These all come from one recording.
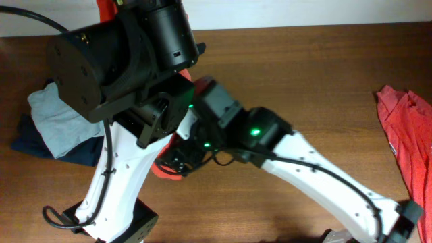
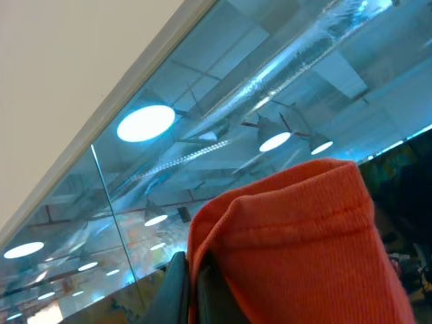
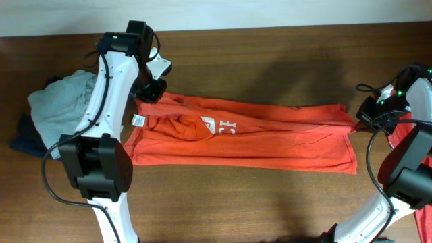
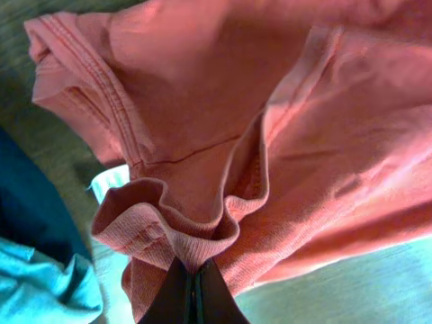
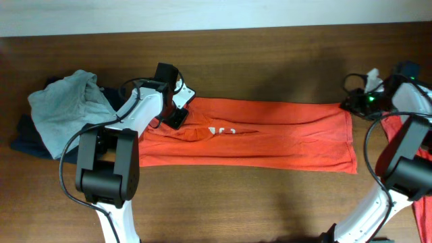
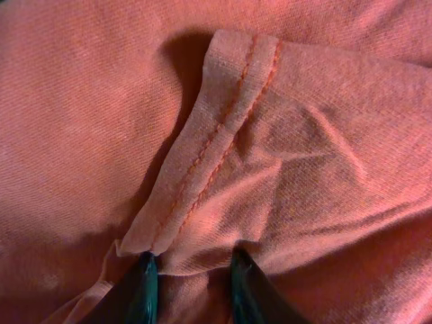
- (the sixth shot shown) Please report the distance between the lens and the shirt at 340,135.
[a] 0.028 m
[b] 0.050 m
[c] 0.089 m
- c
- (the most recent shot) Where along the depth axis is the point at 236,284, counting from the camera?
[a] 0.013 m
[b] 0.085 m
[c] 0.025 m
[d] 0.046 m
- b
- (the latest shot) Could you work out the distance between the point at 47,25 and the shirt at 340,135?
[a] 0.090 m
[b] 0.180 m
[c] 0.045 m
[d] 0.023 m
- a
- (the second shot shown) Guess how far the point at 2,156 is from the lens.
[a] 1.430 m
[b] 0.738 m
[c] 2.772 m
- a
